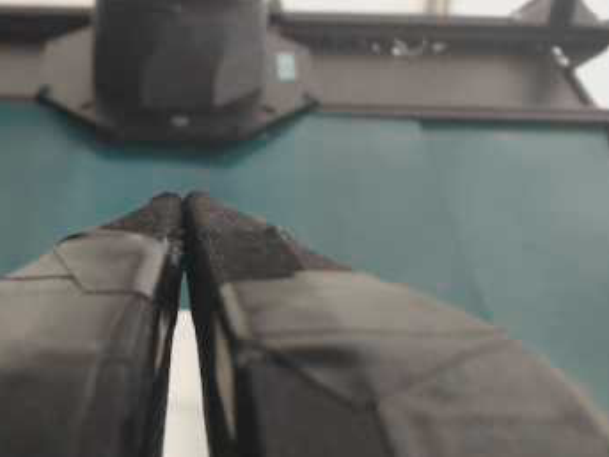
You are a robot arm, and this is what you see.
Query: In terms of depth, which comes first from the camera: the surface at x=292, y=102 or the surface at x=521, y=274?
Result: surface at x=521, y=274
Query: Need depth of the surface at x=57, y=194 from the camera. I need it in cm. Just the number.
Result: 67.4
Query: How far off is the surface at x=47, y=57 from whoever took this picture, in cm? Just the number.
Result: 80.3
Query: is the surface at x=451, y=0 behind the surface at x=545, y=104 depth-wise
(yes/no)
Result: yes
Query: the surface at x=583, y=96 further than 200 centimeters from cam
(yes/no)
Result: no
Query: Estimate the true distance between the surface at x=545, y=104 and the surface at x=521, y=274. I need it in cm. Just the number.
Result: 21.6
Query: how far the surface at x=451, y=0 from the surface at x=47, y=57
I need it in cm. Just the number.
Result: 66.6
